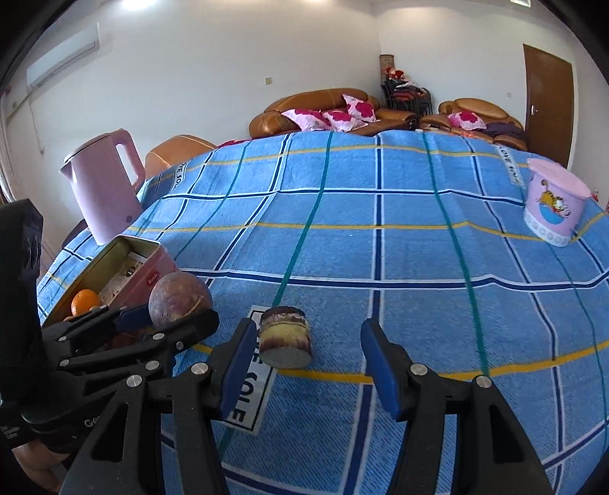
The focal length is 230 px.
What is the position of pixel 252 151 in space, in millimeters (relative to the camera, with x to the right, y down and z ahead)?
(-96, -195, 370)

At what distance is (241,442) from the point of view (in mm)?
106

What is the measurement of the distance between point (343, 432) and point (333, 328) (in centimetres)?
7.3

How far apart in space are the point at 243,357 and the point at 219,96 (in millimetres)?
2620

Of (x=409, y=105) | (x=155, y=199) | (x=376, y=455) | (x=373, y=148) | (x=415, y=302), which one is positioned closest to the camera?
(x=376, y=455)

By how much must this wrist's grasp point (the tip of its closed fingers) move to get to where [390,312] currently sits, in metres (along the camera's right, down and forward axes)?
(0.059, 0.000, 0.030)

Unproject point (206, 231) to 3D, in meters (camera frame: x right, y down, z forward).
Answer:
(-0.135, -0.041, 0.291)

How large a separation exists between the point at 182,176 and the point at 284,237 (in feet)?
1.04

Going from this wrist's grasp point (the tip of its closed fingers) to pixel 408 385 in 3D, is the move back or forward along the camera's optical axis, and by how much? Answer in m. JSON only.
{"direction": "back", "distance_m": 0.060}

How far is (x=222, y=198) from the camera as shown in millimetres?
347

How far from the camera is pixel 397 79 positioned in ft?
8.75

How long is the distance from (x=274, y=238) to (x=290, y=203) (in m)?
0.07

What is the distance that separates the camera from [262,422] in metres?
0.12

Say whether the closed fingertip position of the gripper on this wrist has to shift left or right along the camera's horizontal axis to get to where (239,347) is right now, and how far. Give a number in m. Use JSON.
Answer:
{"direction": "left", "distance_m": 0.030}

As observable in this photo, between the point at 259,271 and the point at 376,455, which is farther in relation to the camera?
the point at 259,271

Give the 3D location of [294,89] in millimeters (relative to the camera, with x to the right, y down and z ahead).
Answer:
(-161, -2128, 2307)

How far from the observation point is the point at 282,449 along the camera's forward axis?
0.334 feet

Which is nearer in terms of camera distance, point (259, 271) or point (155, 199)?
point (259, 271)

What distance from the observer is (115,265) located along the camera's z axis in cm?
24.1

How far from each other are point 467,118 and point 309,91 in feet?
6.84

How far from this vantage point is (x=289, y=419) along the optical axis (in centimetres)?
11.6

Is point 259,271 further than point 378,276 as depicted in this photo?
Yes

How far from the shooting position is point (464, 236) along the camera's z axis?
7.64 inches

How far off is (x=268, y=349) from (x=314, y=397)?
0.137 feet

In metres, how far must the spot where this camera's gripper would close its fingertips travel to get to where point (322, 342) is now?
0.03

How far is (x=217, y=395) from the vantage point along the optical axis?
6.5 centimetres

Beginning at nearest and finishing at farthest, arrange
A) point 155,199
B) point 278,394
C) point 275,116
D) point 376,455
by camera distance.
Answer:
point 376,455 → point 278,394 → point 155,199 → point 275,116
